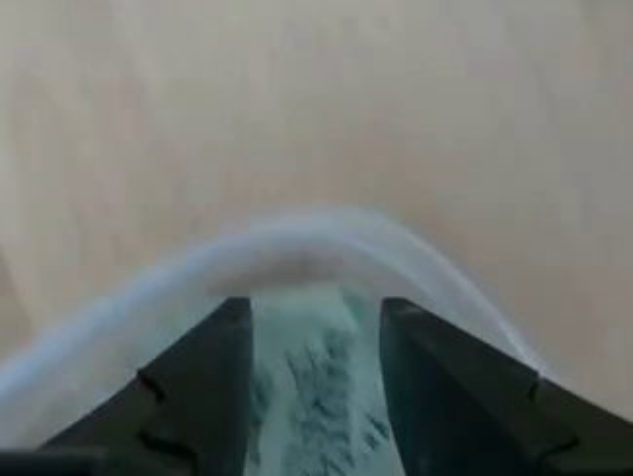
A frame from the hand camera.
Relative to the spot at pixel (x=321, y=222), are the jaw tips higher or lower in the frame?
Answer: In the frame, the jaw tips appear lower than the spot at pixel (x=321, y=222).
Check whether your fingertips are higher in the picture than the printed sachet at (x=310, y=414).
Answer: Yes.
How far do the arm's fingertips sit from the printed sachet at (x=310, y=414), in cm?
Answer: Estimated at 4 centimeters.
